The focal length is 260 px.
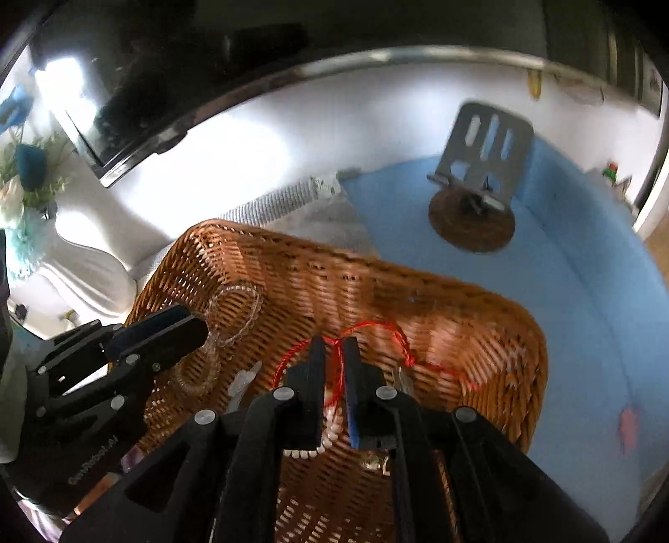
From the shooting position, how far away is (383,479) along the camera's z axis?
119 millimetres

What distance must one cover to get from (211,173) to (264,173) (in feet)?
0.199

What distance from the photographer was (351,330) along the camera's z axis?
18.0cm

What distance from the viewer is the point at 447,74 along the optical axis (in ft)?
0.643

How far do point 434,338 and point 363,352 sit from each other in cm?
5.0

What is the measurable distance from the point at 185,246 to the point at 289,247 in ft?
0.373

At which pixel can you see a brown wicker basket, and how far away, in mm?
[481, 309], 118 mm

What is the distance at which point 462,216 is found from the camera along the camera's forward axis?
225mm

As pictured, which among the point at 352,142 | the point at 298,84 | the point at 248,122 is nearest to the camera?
the point at 298,84

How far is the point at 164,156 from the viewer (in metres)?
0.210

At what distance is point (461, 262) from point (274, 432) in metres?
0.202

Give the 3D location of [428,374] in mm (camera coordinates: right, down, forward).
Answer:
(63, 63, 152)

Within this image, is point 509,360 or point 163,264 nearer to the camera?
point 509,360

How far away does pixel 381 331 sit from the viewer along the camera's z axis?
16.8 cm

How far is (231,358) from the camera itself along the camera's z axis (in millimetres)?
182

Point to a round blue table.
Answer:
(586,293)

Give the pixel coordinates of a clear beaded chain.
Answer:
(238,313)

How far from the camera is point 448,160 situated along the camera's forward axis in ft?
0.595

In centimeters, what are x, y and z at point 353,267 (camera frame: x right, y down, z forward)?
(1.2, -0.6, 15.1)

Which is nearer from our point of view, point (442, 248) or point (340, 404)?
point (340, 404)
